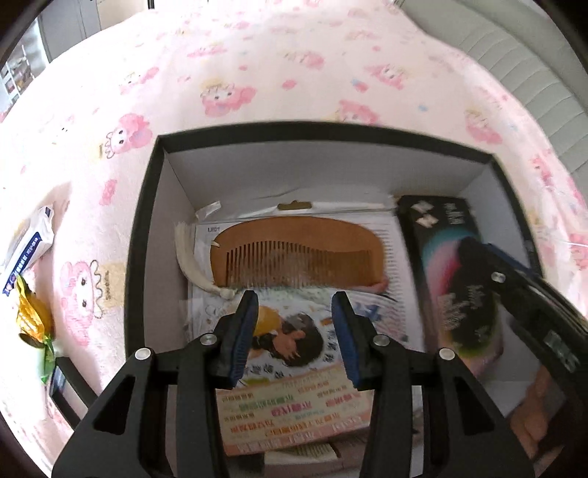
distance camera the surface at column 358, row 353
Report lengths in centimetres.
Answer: Along the camera's viewing axis, the surface at column 358, row 353 is 7.2 centimetres out.
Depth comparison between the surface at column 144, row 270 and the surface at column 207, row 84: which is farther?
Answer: Of the surface at column 144, row 270 and the surface at column 207, row 84, the camera is farther from the surface at column 207, row 84.
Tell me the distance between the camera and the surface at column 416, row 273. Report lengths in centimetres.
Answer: Measured from the camera, the surface at column 416, row 273 is 16.4 centimetres away.
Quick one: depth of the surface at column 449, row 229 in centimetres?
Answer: As far as I can tell, the surface at column 449, row 229 is 18.1 centimetres from the camera.
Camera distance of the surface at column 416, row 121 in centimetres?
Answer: Seen from the camera, the surface at column 416, row 121 lies at a depth of 26.7 centimetres.
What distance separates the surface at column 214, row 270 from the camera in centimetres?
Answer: The camera sees the surface at column 214, row 270 at a depth of 14.7 centimetres.
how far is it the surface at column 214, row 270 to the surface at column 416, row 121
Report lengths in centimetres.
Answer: distance from the surface at column 214, row 270 to the surface at column 416, row 121 is roughly 33.0 centimetres
